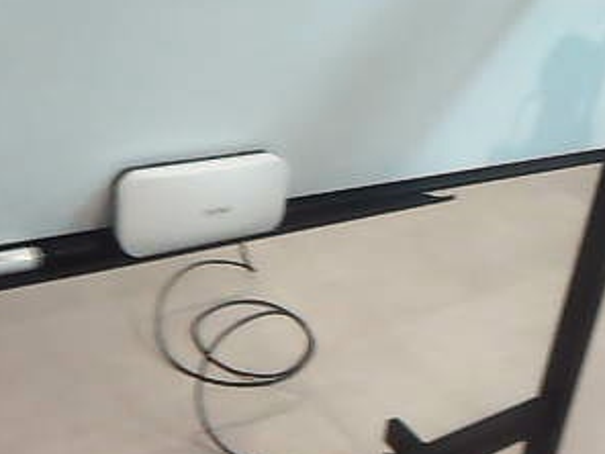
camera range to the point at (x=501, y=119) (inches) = 33.0
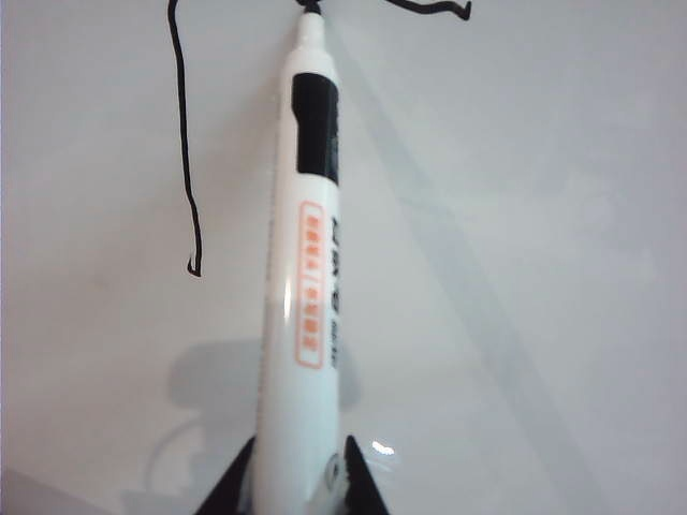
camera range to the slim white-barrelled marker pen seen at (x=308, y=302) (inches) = 3.4
